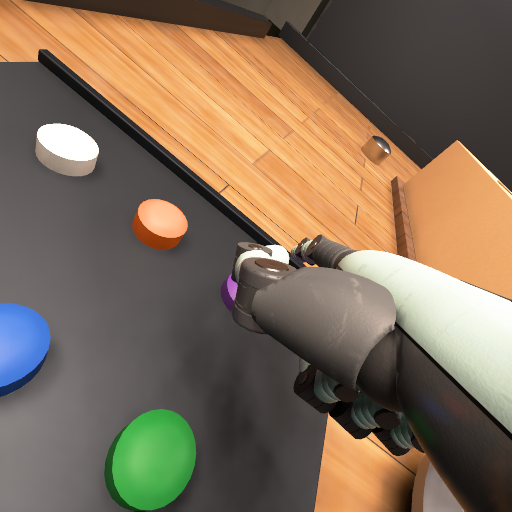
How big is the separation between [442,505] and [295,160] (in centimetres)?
56.1

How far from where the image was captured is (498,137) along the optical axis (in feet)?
4.870

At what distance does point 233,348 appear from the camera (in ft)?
0.709

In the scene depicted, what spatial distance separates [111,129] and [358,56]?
1660 mm

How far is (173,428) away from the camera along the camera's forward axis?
144mm

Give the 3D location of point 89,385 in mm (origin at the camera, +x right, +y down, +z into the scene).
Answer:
(-88, 69, 154)

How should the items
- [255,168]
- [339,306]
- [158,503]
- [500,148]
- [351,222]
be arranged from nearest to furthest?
[339,306], [158,503], [255,168], [351,222], [500,148]

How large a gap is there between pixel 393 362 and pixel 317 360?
0.064 feet

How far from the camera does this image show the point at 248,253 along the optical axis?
0.405 feet

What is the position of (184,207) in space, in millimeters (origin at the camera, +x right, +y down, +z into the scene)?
(-68, -46, 276)

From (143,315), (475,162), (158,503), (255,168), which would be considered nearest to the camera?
(158,503)

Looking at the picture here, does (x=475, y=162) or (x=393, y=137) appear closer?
(x=475, y=162)

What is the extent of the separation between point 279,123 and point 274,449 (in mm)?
678

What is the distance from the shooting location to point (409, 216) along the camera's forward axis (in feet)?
2.454

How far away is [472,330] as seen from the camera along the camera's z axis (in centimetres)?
5.4

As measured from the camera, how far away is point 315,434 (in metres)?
0.213

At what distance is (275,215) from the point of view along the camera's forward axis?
0.440 metres

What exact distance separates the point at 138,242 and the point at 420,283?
20.0cm

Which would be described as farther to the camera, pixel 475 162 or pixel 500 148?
pixel 500 148

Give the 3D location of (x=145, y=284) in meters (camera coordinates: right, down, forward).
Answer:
(-0.079, 0.020, 0.206)

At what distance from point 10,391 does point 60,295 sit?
0.054m

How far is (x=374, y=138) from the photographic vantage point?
3.252 ft

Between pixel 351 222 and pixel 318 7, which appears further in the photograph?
pixel 318 7
